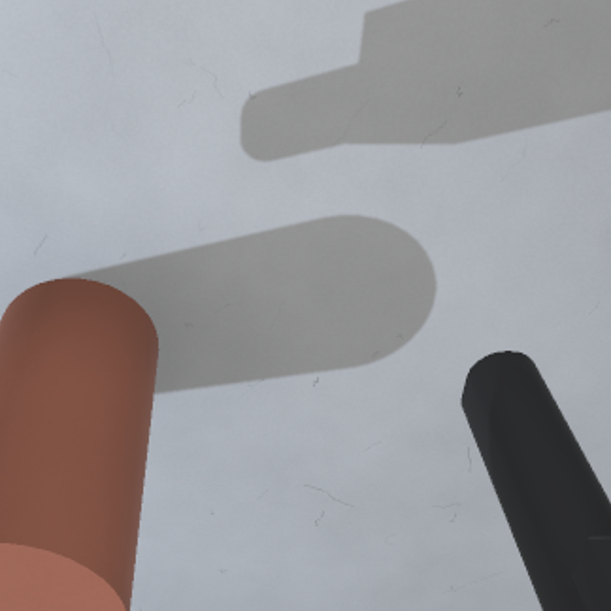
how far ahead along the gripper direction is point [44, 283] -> 6.6 centimetres.
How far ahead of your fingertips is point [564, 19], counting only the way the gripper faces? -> 6.7 centimetres.
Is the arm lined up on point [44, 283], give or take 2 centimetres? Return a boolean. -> False
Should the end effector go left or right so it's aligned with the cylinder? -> Left.
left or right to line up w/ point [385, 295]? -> Right.
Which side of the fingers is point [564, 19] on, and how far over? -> 7.7 centimetres right.
